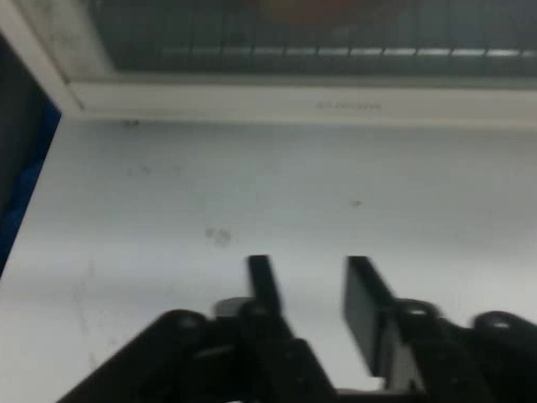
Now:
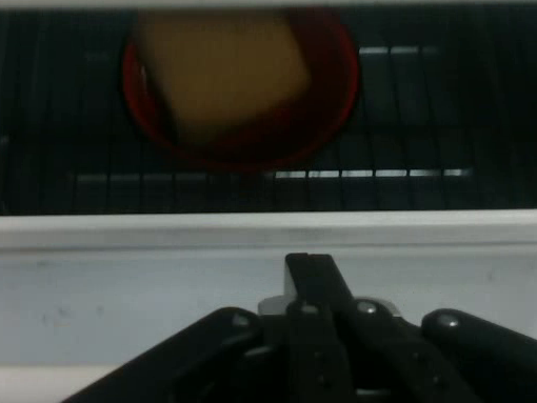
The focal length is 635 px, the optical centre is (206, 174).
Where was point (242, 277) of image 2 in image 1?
[306, 139]
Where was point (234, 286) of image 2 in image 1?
[297, 147]
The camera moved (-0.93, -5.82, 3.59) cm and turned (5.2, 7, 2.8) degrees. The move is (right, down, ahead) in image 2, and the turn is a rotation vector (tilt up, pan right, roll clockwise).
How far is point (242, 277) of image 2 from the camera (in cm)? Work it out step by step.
Match in image 1: (306, 139)
Lens distortion: small
With the camera's turn undone = (306, 139) rotated by (-5.2, -7, -2.8) degrees = (227, 194)
Parallax in y = 194 − 277 = -83 px
Pixels from centre = 194 − 174 = 20 px
Depth = (focal length × move down − pixels from centre × move ahead) ÷ parallax = (635 × (-5.82) − 20 × 3.59) ÷ (-83) = (-3695.7 − 71.8) ÷ (-83) = -3767.5 ÷ (-83) = 45.4 cm
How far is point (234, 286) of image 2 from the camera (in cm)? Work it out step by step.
Match in image 1: (297, 147)
Lens distortion: small
With the camera's turn undone = (297, 147) rotated by (-5.2, -7, -2.8) degrees = (219, 202)
Parallax in y = 202 − 286 = -84 px
Pixels from centre = 202 − 174 = 28 px
Depth = (focal length × move down − pixels from centre × move ahead) ÷ parallax = (635 × (-5.82) − 28 × 3.59) ÷ (-84) = (-3695.7 − 100.52) ÷ (-84) = -3796.22 ÷ (-84) = 45.2 cm
